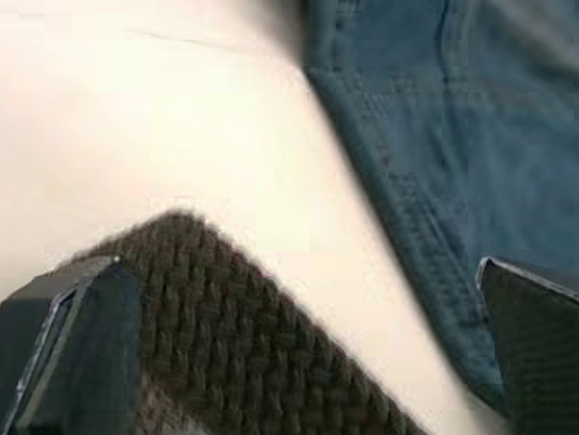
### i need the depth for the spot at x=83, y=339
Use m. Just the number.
0.068

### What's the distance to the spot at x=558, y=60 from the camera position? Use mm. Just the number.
389

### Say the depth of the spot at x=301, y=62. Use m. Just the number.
0.296

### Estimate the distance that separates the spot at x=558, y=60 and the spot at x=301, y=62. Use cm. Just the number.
17.7

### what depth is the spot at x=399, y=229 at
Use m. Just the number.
0.244

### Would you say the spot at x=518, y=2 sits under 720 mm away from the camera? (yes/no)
Yes.

